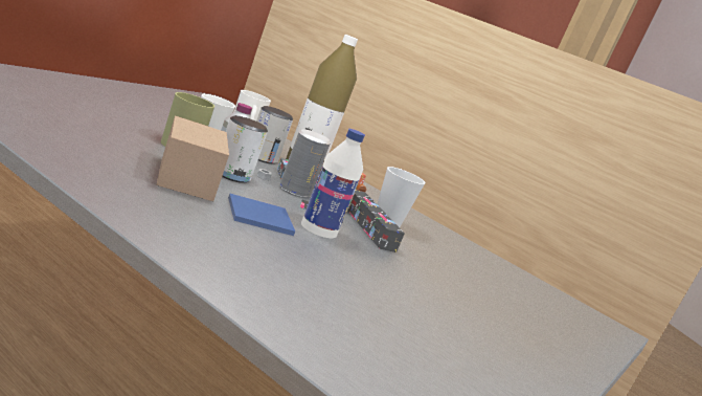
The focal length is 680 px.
What is the distance between the camera and the can @ (304, 163), in m? Answer in JSON.

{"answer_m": 1.30}

Camera distance of the cup @ (399, 193), in m? Answer in JSON.

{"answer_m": 1.32}

Depth of the bottle @ (330, 93) from the viewer, in m? Answer in JSON.

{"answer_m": 1.46}

